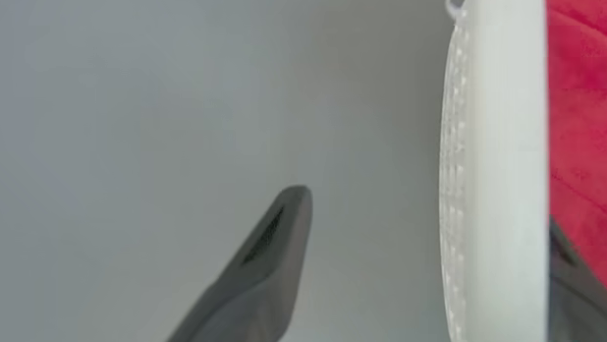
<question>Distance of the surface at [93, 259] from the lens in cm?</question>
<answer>24.6 cm.</answer>
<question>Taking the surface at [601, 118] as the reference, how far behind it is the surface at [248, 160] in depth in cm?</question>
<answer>10.2 cm.</answer>
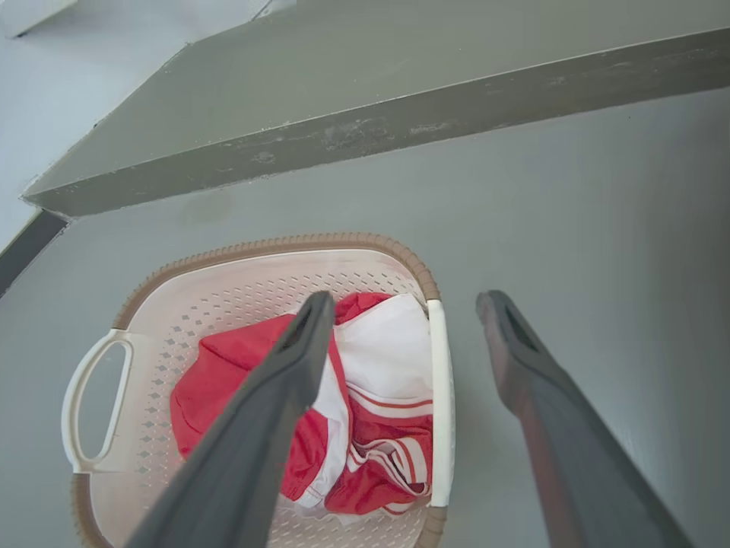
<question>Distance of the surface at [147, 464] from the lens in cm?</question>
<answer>33.6 cm.</answer>
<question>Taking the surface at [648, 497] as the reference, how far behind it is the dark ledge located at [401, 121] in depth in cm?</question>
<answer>38.0 cm.</answer>
